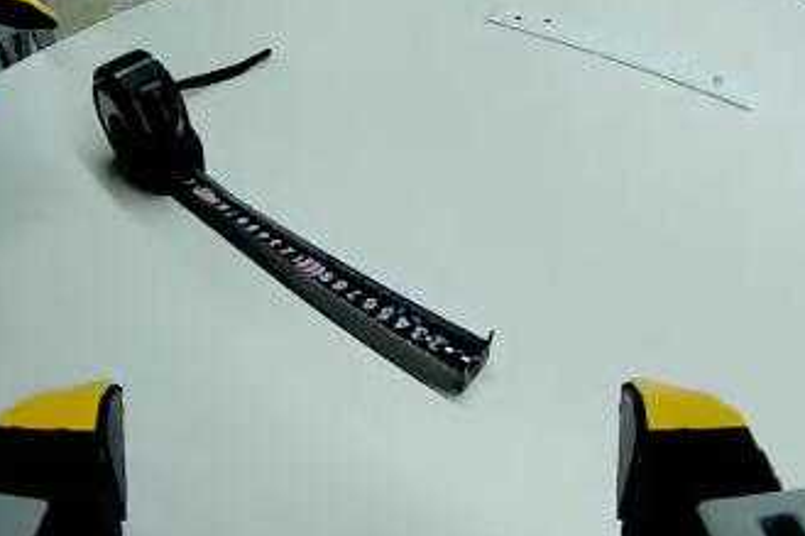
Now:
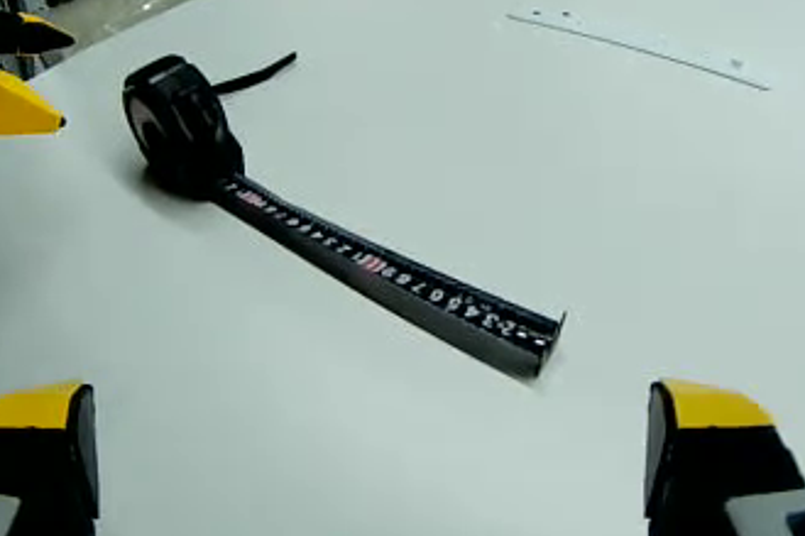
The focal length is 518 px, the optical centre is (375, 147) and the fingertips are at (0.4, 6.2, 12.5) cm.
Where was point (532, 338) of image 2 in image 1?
[458, 354]
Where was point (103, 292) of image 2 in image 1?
[63, 280]
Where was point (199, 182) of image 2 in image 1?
[160, 176]
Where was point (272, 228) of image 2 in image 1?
[224, 226]
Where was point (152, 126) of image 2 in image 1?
[117, 119]
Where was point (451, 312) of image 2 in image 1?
[381, 321]
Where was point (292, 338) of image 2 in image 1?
[231, 337]
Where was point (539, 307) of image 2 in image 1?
[475, 322]
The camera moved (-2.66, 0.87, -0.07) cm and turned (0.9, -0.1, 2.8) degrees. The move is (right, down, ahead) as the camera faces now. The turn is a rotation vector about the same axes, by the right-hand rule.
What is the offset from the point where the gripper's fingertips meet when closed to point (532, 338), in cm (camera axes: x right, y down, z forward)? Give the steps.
Same point in image 1: (458, 354)
Lens distortion: too large to triangulate
Estimated depth ≈ 21.1 cm
Right of the camera ≈ 7.0 cm
Down from the camera ≈ 8.4 cm
Offset = (right, down, depth) - fingertips = (7.0, 8.4, 21.1) - (0.4, 6.2, 12.5) = (6.6, 2.2, 8.6) cm
Is that point where the fingertips would close? no
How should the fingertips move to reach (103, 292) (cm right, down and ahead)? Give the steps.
Same point in image 1: (63, 280)
Lens distortion: too large to triangulate
Estimated depth ≈ 26.7 cm
Right of the camera ≈ -16.0 cm
Down from the camera ≈ 8.5 cm
Offset = (right, down, depth) - fingertips = (-16.0, 8.5, 26.7) - (0.4, 6.2, 12.5) = (-16.4, 2.3, 14.2) cm
Is that point where the fingertips would close? no
